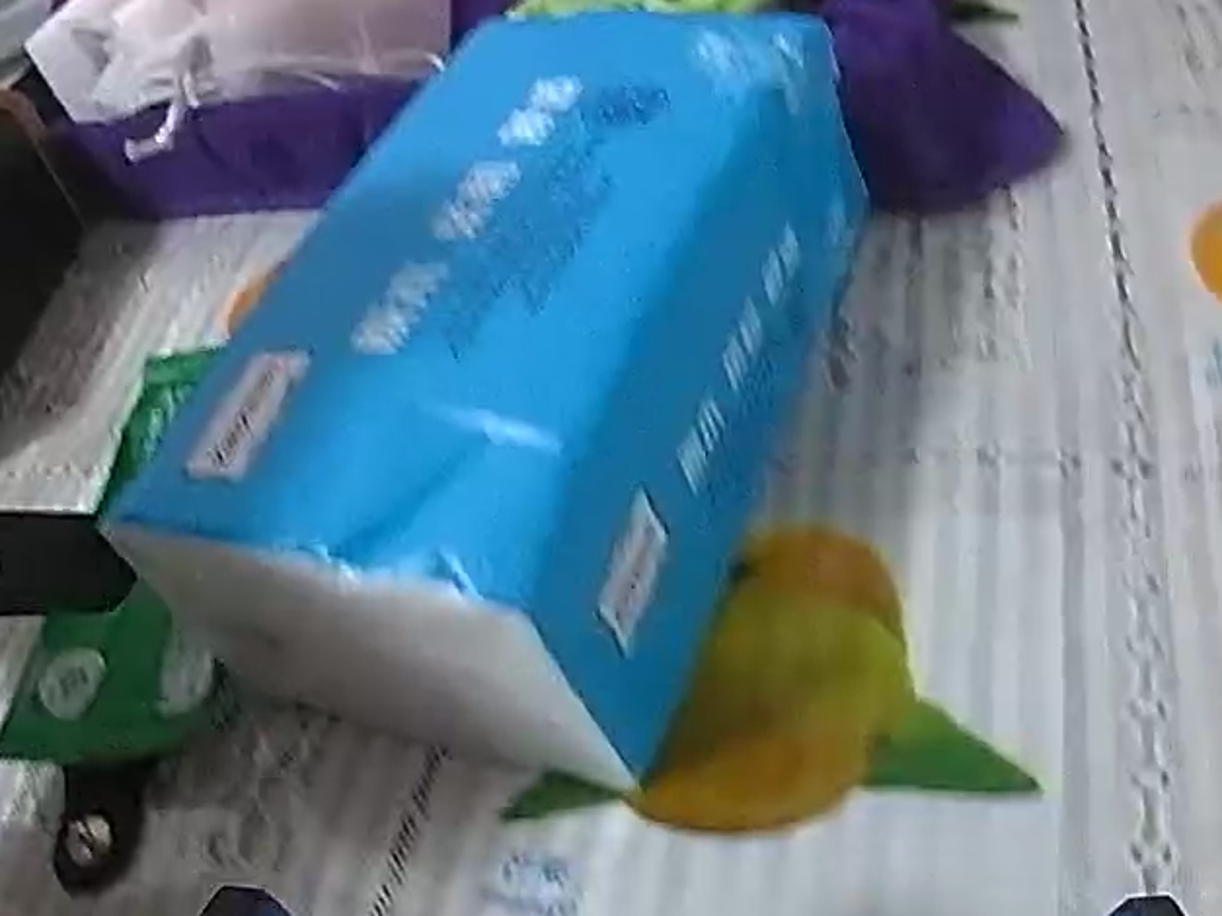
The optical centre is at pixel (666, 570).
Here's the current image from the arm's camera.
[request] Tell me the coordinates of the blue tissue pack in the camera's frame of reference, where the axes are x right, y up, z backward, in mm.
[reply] [-34, 15, -171]
